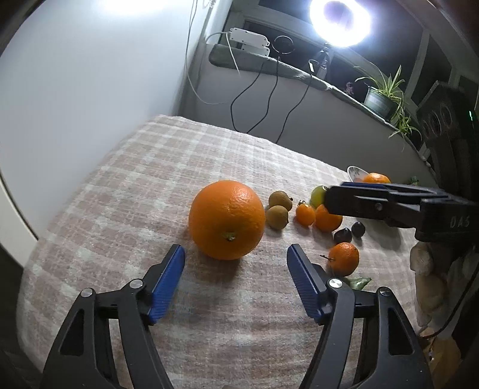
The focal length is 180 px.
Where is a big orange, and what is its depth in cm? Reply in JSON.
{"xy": [227, 219], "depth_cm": 12.2}
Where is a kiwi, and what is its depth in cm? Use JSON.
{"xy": [278, 197], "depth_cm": 22.2}
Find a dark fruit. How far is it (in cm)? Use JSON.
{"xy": [343, 235], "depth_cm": 20.6}
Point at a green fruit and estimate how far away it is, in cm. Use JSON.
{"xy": [318, 193], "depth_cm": 25.1}
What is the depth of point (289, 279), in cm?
16.0
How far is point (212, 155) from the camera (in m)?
0.280
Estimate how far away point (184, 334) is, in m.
0.101
